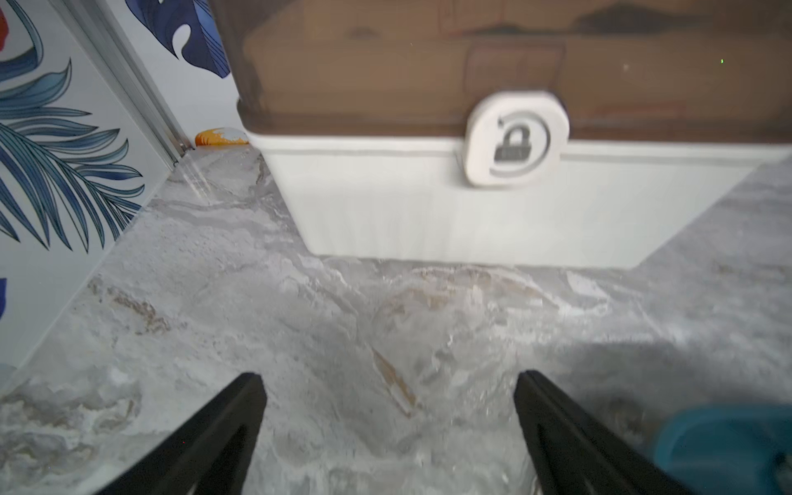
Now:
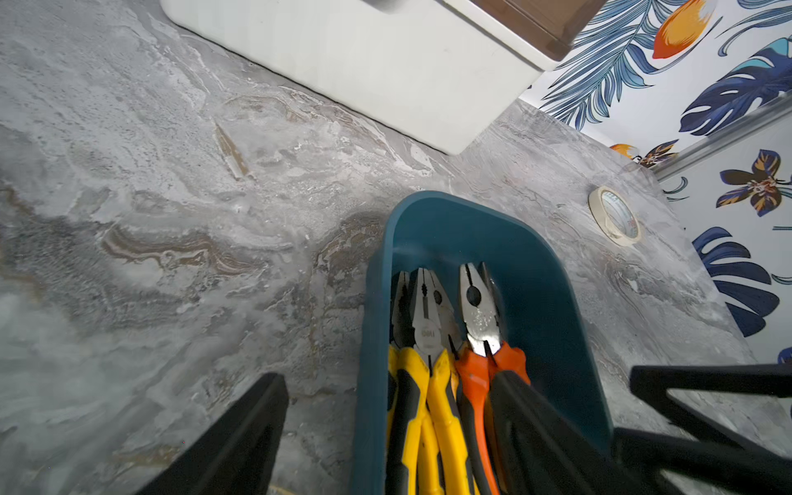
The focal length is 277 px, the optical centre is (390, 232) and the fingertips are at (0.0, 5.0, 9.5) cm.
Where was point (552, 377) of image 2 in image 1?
out of view
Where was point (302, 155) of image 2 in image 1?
[458, 350]
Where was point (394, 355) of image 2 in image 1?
out of view
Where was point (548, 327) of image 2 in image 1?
out of view
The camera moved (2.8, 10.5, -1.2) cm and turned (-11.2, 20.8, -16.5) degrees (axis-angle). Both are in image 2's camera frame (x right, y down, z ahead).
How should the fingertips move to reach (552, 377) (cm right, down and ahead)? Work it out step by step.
Same point in image 1: out of view, so can't triangulate
Depth ≈ 20.8 cm
Right of the camera ≈ 12.2 cm
Down from the camera ≈ 10.2 cm
From the fingertips = (right, down, depth) − fingertips = (12.2, 10.2, 20.8) − (0.0, 5.0, 9.5) = (12.2, 5.2, 11.3) cm
Would closing now pinch that exact spot? no
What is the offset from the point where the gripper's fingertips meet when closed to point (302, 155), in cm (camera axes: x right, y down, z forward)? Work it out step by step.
Same point in image 1: (458, 350)
Lens distortion: small, but non-square pixels can throw off triangulation
Depth ≈ 24.1 cm
Right of the camera ≈ -7.6 cm
Down from the camera ≈ -6.2 cm
From the fingertips = (right, down, depth) − fingertips = (-7.6, -6.2, 24.1) − (0.0, 5.0, 9.5) = (-7.6, -11.2, 14.6) cm
Would closing now pinch that exact spot? no
